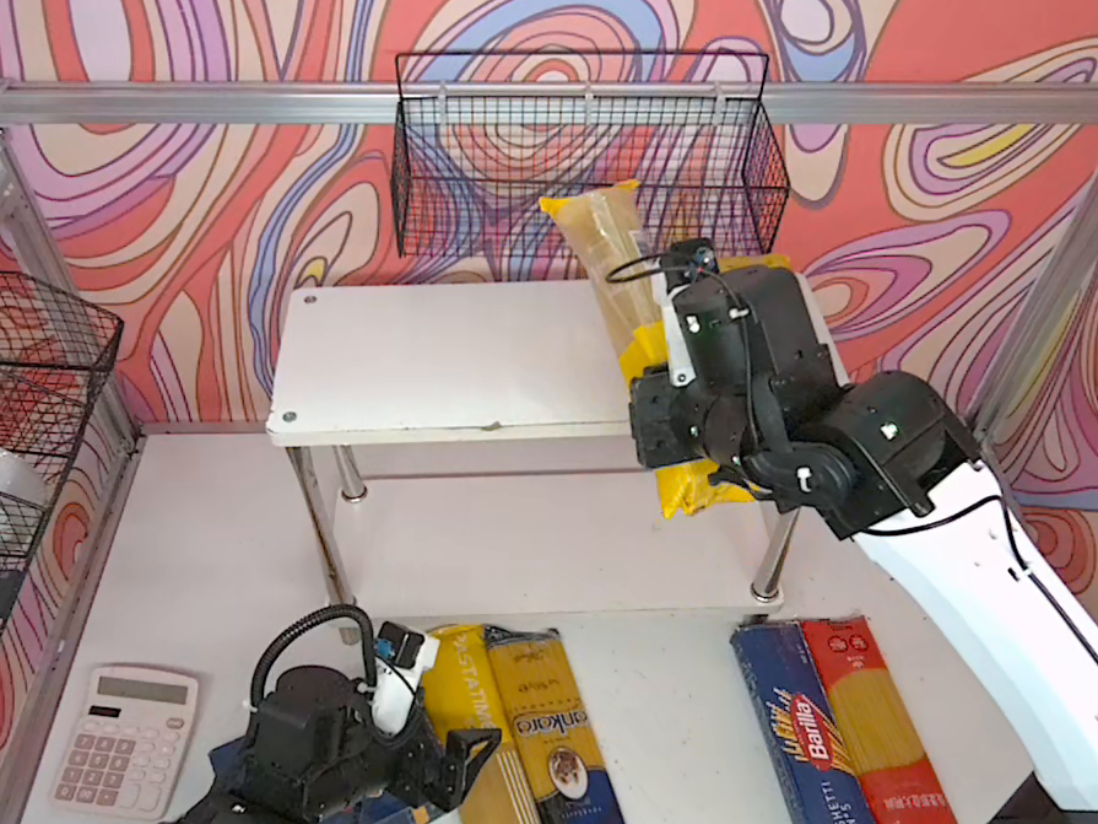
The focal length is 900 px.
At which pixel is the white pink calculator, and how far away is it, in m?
(125, 758), 0.904 m
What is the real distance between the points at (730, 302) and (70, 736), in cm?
80.3
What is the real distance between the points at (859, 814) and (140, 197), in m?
1.001
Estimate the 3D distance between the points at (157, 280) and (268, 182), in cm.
20.2
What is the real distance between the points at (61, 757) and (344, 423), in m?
0.484
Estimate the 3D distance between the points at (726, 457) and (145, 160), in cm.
77.7
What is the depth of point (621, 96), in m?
0.902
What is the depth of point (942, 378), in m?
1.246
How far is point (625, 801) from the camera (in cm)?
89.9
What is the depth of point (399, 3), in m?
0.875
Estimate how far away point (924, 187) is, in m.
1.034
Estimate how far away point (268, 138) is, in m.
0.976
